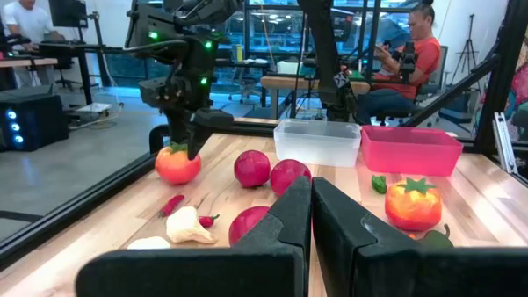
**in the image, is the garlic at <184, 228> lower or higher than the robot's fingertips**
lower

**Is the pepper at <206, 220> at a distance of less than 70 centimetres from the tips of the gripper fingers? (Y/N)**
Y

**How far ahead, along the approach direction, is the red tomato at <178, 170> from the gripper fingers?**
34.3 centimetres

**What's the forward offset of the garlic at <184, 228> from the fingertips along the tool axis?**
19.8 centimetres

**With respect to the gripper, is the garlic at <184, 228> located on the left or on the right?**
left

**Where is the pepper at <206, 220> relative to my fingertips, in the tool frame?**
left by 11.8 centimetres, down by 18.1 centimetres, forward by 23.4 centimetres

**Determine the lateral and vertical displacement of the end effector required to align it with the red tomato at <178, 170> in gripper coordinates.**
left by 19.1 centimetres, down by 15.6 centimetres

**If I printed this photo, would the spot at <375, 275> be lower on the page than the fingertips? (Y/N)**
Y

